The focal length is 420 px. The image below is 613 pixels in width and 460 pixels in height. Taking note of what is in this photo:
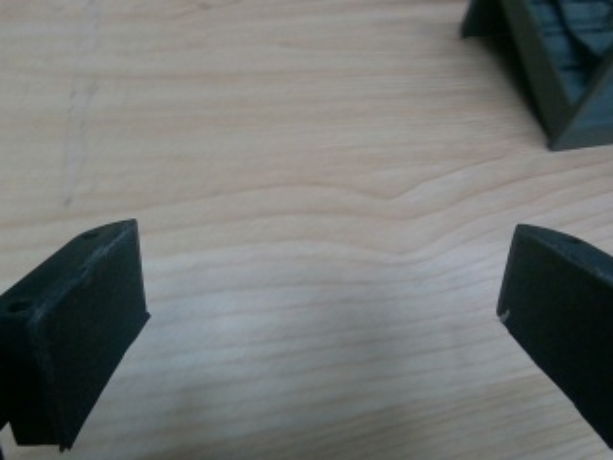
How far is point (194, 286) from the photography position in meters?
0.13

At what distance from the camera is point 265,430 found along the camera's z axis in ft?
0.36

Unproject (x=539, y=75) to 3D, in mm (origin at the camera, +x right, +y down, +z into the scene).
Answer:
(102, -68, 187)

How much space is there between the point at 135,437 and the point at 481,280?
0.386 feet

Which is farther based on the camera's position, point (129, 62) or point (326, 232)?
point (129, 62)

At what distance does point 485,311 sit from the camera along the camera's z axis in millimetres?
138

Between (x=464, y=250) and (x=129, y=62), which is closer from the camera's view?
(x=464, y=250)

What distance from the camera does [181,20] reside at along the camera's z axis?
0.22m

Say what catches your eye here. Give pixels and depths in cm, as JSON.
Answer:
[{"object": "basket", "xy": [567, 87], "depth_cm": 17.6}]

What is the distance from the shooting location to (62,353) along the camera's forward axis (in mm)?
65

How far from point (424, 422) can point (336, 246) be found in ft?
0.20

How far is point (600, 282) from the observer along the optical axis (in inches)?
2.88

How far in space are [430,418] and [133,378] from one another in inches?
3.32

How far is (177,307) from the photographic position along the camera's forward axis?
12.9 centimetres

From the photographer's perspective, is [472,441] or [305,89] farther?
[305,89]

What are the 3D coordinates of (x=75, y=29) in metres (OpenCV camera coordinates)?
(-0.123, -0.107, 0.212)

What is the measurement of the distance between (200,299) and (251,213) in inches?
1.50

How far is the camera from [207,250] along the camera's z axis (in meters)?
0.14
